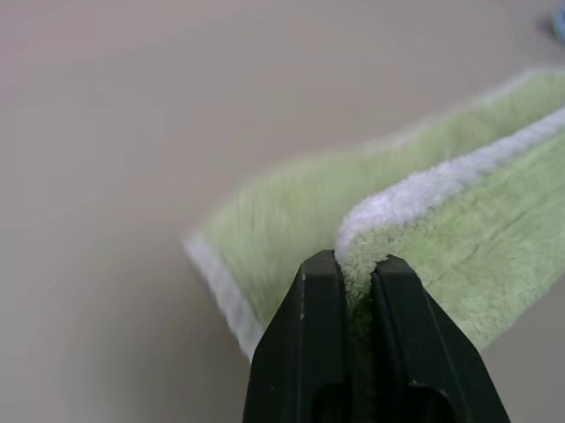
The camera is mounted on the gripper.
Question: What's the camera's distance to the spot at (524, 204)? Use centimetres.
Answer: Depth: 12.1 centimetres.

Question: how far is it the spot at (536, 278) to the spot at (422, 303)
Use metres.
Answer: The distance is about 0.068 metres.

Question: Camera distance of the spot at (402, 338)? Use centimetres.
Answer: Maybe 6.4 centimetres.

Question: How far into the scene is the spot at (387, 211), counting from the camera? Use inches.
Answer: 3.6 inches, roughly.

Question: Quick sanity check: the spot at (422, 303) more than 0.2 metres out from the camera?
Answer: No

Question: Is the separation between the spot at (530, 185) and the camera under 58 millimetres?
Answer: No

